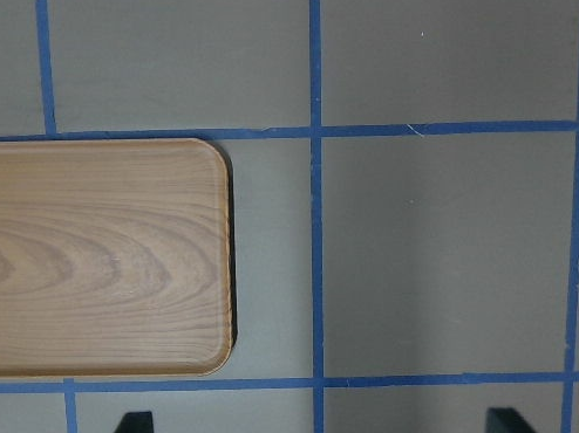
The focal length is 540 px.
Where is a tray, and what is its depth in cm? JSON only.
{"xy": [55, 256], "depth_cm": 51.2}
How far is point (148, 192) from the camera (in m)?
0.504
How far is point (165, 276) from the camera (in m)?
0.513
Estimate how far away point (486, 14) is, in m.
0.483
